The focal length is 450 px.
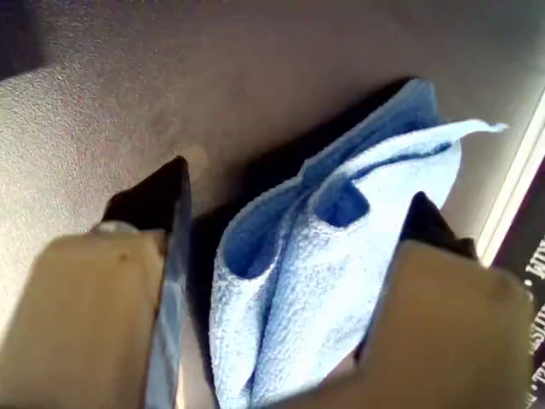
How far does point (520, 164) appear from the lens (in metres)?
0.495

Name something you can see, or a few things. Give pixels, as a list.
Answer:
- cloth (341,273)

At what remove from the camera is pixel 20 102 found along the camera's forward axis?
0.087 metres

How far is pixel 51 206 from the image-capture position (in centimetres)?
10.3

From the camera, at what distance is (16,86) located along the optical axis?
3.34 inches

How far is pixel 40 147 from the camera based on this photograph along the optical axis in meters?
0.094

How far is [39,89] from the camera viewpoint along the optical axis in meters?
0.087

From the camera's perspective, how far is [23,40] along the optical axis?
81mm
